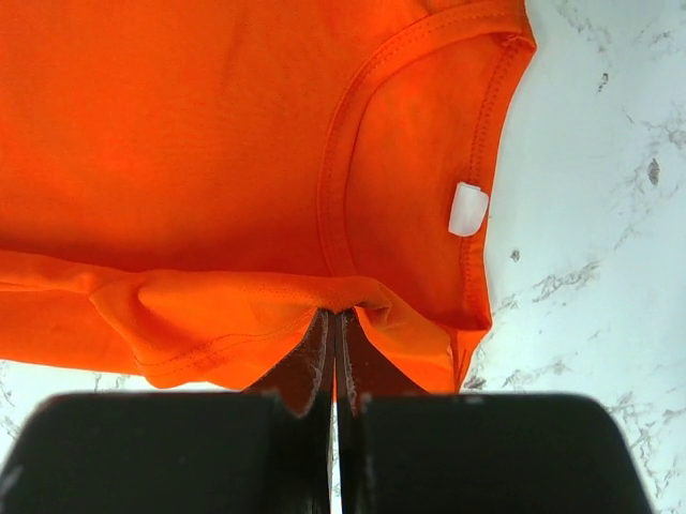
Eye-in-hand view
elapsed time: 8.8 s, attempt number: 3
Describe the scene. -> An orange shirt lies on a white, marble-patterned surface with its neckline toward the right. A dark two-fingered gripper reaches in from the bottom, its tips at a fold in the fabric. A small white label is visible inside the neckline.
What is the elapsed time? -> The elapsed time is 8.8 s.
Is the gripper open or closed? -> Closed, or nearly so
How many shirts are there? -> There is one shirt.
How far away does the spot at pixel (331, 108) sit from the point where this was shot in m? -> approx. 0.208 m
